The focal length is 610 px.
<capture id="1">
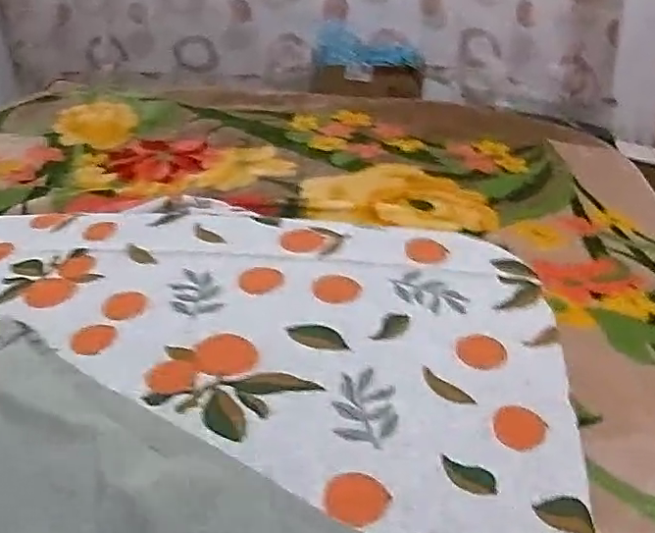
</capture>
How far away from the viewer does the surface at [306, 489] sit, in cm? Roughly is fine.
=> About 18 cm.
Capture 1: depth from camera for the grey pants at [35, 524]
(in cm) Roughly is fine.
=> About 15 cm.
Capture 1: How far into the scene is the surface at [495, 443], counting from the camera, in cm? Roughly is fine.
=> About 20 cm.
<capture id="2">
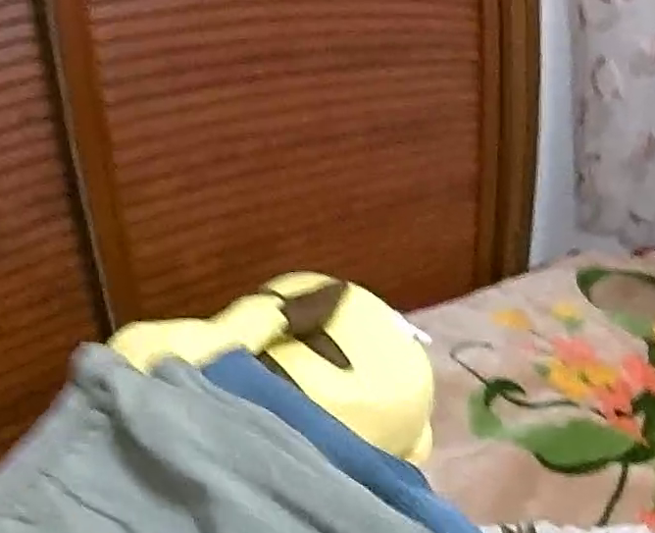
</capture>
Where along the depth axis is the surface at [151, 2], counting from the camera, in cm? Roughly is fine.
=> About 72 cm.
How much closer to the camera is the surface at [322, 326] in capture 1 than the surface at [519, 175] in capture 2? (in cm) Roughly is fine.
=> 102 cm.
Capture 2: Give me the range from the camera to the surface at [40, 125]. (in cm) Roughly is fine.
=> About 68 cm.
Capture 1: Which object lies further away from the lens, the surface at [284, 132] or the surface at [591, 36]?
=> The surface at [591, 36].
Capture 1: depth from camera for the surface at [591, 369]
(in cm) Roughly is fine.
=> About 64 cm.
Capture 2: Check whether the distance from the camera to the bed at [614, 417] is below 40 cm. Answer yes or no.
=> No.
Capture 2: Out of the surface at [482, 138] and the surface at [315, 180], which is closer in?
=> The surface at [315, 180].
